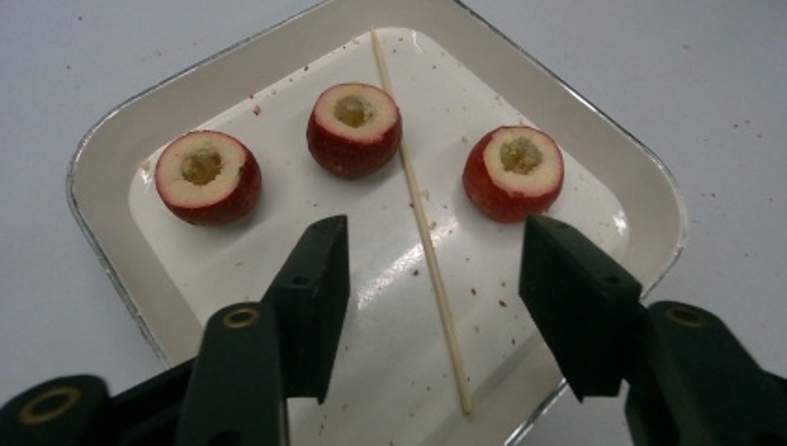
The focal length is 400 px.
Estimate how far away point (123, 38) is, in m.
0.167
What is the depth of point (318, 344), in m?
0.070
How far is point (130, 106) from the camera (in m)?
0.131
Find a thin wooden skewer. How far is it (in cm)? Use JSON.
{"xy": [446, 318], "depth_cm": 12.1}
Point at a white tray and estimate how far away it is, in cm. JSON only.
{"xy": [470, 86], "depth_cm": 16.1}
